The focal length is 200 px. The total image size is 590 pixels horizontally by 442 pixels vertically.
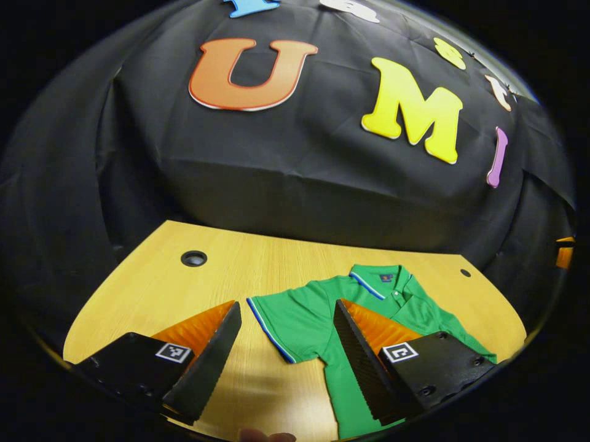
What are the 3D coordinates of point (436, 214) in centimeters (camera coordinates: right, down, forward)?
(45.0, -2.6, 51.1)

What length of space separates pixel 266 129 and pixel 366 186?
0.931 feet

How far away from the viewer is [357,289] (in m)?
0.359

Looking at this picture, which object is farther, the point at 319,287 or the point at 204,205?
the point at 204,205

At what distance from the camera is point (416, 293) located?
35.2 centimetres

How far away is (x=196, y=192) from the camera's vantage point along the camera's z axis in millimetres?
435

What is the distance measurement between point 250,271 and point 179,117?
1.436 ft

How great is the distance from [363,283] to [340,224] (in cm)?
19.4

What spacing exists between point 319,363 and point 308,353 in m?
0.023

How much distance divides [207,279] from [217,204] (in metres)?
0.222

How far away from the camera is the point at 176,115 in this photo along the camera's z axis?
13.62 inches

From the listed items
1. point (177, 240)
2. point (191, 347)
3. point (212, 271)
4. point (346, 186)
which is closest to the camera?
point (191, 347)

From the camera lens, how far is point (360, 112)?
382 millimetres

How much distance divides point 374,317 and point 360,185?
0.401 m

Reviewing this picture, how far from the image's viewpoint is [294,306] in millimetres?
295

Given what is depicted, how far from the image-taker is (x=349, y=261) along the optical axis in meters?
0.459

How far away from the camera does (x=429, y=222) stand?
1.719ft

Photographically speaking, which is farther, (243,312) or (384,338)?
(243,312)

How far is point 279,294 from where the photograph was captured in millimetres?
312

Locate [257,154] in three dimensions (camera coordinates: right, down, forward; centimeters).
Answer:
(-8.4, -17.1, 41.3)

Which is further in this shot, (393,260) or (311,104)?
(393,260)

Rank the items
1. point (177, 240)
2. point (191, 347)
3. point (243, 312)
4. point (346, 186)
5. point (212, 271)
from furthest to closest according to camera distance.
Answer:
point (346, 186)
point (177, 240)
point (212, 271)
point (243, 312)
point (191, 347)

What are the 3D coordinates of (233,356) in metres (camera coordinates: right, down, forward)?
(-0.076, 0.194, 0.182)
